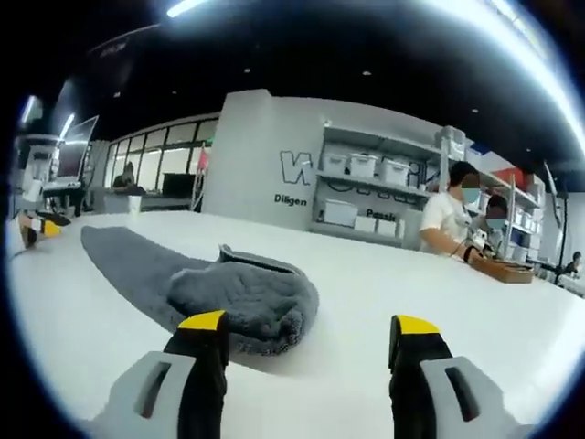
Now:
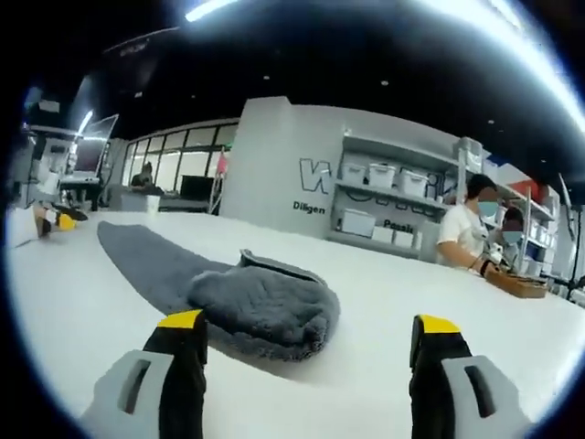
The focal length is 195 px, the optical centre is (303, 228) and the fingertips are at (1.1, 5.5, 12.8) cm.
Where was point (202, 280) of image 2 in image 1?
[181, 278]
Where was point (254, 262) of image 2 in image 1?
[232, 257]
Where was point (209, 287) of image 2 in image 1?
[188, 285]
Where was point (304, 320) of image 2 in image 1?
[281, 314]
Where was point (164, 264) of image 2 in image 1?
[145, 265]
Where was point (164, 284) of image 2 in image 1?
[145, 285]
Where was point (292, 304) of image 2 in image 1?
[269, 298]
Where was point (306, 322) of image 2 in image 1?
[283, 315]
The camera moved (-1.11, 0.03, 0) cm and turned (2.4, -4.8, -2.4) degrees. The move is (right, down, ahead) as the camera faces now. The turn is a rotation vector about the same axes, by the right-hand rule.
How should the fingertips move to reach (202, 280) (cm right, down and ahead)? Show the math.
Match in image 1: (181, 278)
Lens distortion: too large to triangulate
Depth ≈ 18.4 cm
Right of the camera ≈ -10.9 cm
Down from the camera ≈ 5.6 cm
From the fingertips = (right, down, depth) - fingertips = (-10.9, 5.6, 18.4) - (1.1, 5.5, 12.8) = (-12.0, 0.1, 5.6) cm
If I closed now, would that point be between the fingertips? no
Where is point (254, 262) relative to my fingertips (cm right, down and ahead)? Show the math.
Match in image 1: (232, 257)
Lens distortion: small
Without the rotation = (232, 257) rotated by (-2.4, 4.8, 2.4) degrees = (248, 262)
Parallax in x = 248 - 254 = -6 px, too small to triangulate
Depth ≈ 28.2 cm
Right of the camera ≈ -7.3 cm
Down from the camera ≈ 5.0 cm
From the fingertips = (right, down, depth) - fingertips = (-7.3, 5.0, 28.2) - (1.1, 5.5, 12.8) = (-8.4, -0.5, 15.4) cm
If I closed now, would that point be between the fingertips? no
